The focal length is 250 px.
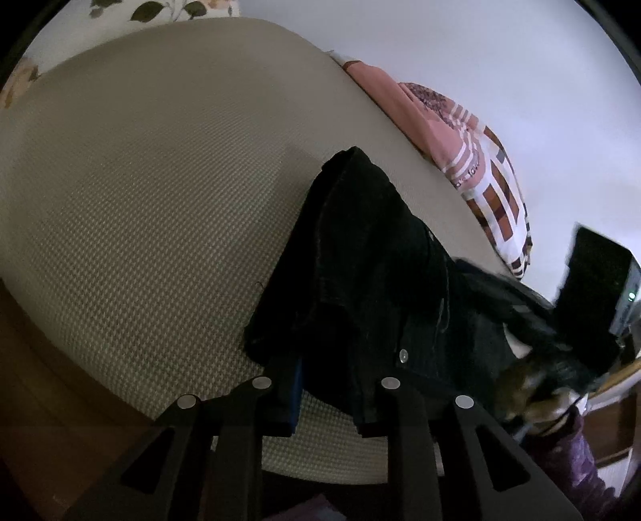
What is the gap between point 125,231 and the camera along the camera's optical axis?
100 millimetres

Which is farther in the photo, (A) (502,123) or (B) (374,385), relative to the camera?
(A) (502,123)

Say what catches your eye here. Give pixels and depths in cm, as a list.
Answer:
- striped pink pillow [469, 160]: 37.7 cm

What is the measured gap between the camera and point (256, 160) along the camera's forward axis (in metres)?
0.169

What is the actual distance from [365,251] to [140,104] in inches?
8.24

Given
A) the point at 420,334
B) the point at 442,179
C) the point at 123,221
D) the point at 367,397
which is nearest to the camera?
the point at 367,397

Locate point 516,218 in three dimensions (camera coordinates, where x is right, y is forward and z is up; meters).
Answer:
(0.482, 0.458, 0.128)

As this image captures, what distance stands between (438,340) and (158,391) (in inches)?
7.83

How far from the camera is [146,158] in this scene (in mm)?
117

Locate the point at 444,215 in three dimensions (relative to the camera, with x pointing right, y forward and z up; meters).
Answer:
(0.195, 0.351, 0.087)

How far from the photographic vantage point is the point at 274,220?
0.161m

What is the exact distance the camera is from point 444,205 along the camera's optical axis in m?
0.371

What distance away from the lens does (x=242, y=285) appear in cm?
13.3

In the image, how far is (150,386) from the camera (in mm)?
86

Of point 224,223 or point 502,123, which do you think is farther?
point 502,123

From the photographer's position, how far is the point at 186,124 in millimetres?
142

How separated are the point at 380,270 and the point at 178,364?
13.1cm

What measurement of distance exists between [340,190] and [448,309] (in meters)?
0.142
